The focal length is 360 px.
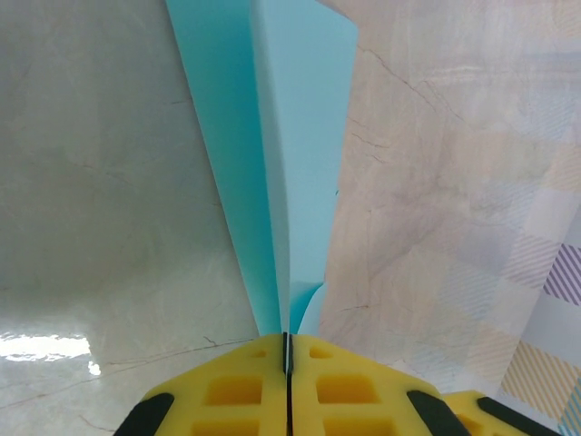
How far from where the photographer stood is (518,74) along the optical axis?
0.24m

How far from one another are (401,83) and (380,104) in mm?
17

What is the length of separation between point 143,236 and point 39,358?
0.04m

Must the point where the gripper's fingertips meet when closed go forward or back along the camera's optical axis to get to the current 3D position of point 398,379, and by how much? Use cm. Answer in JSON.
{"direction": "back", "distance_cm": 2.6}

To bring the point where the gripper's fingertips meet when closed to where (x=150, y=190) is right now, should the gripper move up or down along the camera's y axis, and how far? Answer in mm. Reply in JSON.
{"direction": "up", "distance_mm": 43}

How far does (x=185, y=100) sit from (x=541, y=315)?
0.67 metres

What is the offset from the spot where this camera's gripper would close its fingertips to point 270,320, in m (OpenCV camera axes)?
(-0.007, 0.006, 0.054)

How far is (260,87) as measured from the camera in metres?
0.11

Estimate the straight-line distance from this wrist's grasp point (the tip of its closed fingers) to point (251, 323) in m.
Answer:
0.05

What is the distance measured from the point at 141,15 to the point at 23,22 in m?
0.02

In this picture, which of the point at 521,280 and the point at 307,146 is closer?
the point at 307,146

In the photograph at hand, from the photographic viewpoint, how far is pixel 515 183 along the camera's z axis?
0.30m

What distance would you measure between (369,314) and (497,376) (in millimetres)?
438

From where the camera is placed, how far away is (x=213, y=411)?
5.9cm

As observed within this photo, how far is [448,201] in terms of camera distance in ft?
0.74

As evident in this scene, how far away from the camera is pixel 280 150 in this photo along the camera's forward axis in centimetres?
12.5

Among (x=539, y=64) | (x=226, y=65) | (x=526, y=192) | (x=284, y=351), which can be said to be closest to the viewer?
(x=284, y=351)

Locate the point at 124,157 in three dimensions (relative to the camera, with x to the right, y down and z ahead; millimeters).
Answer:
(-41, -16, 91)

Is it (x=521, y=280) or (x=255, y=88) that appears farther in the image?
(x=521, y=280)

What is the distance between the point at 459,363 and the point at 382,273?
23.1 centimetres

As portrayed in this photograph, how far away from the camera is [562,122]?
1.129 feet

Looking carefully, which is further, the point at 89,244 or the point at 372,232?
the point at 372,232

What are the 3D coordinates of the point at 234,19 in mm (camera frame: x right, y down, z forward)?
(-14, -56, 99)

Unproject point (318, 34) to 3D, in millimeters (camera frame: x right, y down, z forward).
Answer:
(11, -63, 121)

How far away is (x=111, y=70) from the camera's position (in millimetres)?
84

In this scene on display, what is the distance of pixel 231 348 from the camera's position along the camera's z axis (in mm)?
137

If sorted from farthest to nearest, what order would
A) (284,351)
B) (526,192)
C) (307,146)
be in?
1. (526,192)
2. (307,146)
3. (284,351)
